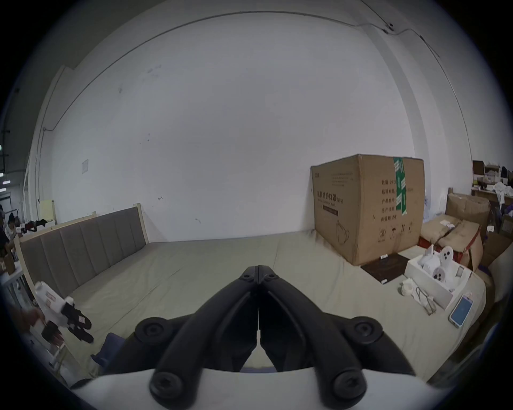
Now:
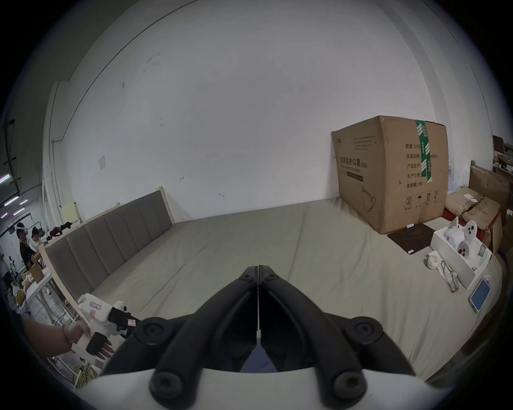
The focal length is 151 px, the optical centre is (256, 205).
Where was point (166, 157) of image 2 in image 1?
[147, 174]
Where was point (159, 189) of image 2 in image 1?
[136, 206]
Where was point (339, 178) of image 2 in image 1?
[315, 211]
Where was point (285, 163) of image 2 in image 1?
[264, 194]
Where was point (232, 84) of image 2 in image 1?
[221, 111]
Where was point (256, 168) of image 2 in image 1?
[234, 197]
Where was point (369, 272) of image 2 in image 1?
[342, 302]
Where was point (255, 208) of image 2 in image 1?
[230, 236]
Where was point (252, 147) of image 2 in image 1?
[233, 176]
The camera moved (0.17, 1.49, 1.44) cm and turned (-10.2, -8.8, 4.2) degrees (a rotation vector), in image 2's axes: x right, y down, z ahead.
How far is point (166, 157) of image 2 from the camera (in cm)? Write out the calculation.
Same point in image 1: (147, 174)
Lens distortion: too large to triangulate
Depth by eye ≈ 117.5 cm
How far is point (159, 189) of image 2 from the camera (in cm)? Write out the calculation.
Same point in image 1: (136, 206)
Lens distortion: too large to triangulate
Depth by eye ≈ 123.4 cm
